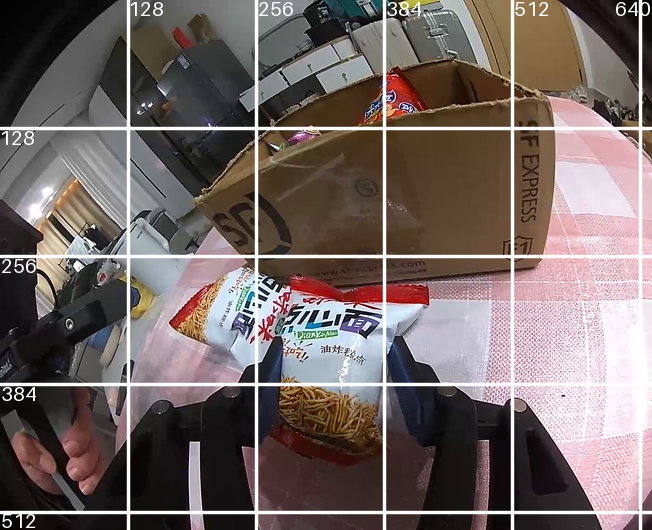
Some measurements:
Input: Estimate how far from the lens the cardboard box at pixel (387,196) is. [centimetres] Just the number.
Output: 10.5
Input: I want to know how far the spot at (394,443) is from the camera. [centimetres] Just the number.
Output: 10.6
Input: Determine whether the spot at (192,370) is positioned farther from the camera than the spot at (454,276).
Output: yes
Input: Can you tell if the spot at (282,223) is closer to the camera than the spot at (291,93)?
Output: yes
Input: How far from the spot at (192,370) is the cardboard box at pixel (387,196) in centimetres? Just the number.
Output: 27.0
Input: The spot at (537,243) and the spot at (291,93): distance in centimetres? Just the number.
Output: 213.5
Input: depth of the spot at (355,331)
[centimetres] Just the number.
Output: 10.4
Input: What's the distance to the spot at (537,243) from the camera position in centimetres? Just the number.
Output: 10.1
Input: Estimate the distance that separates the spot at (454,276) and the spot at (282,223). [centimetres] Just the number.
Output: 10.9
